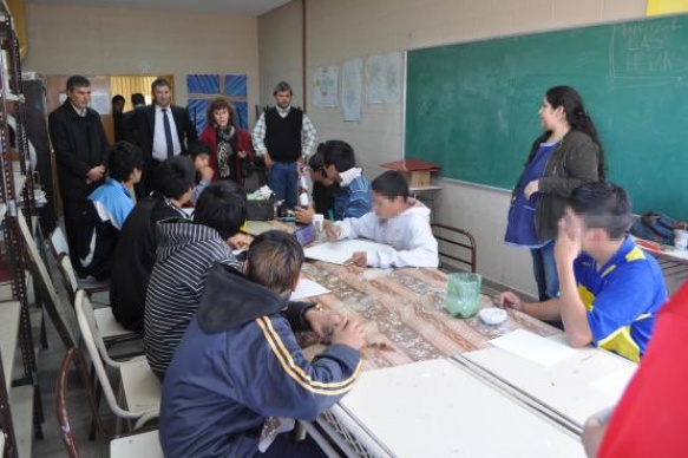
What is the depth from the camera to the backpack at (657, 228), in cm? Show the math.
Opposite edges: (634, 216), (685, 228)
Real size across the view ~ 27.7 cm
Apparent size = sqrt((685 - 634)**2 + (228 - 216)**2) = 52 px
Focal length ~ 560 px
Distance = focal length * real size / apparent size = 560 * 27.7 / 52 = 298.3 cm
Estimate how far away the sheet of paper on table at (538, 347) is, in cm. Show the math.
Opposite edges: (489, 341), (577, 351)
Real size across the view ~ 24.6 cm
Apparent size = sqrt((577 - 489)**2 + (351 - 341)**2) = 89 px
Distance = focal length * real size / apparent size = 560 * 24.6 / 89 = 154.8 cm
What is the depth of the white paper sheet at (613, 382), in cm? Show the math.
Opposite edges: (633, 368), (614, 400)
Real size across the view ~ 9.2 cm
Apparent size = sqrt((633 - 614)**2 + (400 - 368)**2) = 37 px
Distance = focal length * real size / apparent size = 560 * 9.2 / 37 = 139.2 cm
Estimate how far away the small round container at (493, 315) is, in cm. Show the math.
Opposite edges: (478, 315), (507, 315)
Real size across the view ~ 9.1 cm
Apparent size = 507 - 478 = 29 px
Distance = focal length * real size / apparent size = 560 * 9.1 / 29 = 175.7 cm
